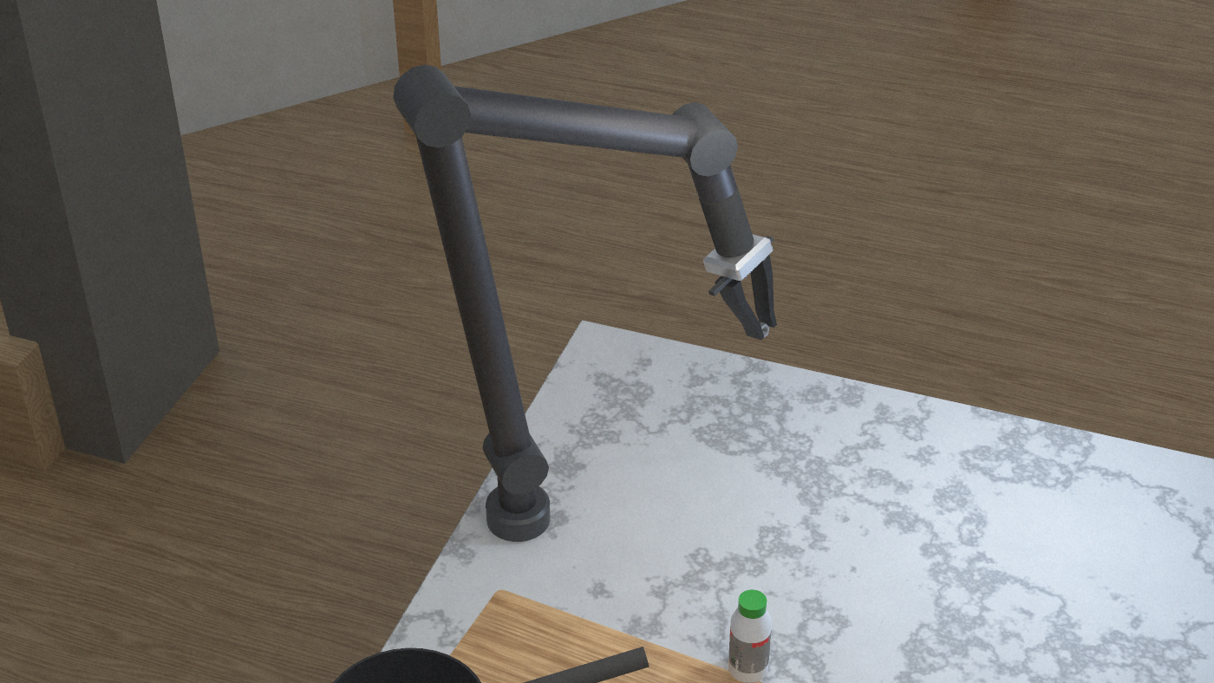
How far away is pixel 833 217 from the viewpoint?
12.769ft

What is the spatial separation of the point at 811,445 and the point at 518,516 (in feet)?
1.298

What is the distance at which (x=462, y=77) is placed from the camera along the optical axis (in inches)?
172.02

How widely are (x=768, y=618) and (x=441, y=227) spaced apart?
541 millimetres

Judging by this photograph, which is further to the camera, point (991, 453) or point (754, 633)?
point (991, 453)

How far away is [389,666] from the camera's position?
187.1 centimetres

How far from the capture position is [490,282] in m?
1.890

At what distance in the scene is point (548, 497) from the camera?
83.95 inches

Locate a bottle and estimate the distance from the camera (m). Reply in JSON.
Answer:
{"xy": [750, 638], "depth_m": 1.903}

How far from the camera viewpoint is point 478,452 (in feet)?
10.840

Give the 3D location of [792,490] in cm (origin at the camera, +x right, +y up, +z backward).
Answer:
(22.6, -18.1, -218.5)

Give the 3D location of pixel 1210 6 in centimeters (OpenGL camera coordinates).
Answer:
(156.2, 86.7, -463.3)

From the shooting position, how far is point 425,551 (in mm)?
3105

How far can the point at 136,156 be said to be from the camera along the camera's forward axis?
3099 millimetres

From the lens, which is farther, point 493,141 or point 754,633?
point 493,141

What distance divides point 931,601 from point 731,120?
7.595 feet

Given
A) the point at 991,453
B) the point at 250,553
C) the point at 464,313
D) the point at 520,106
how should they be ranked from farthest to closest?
the point at 250,553 → the point at 991,453 → the point at 464,313 → the point at 520,106

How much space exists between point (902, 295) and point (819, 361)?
0.284m
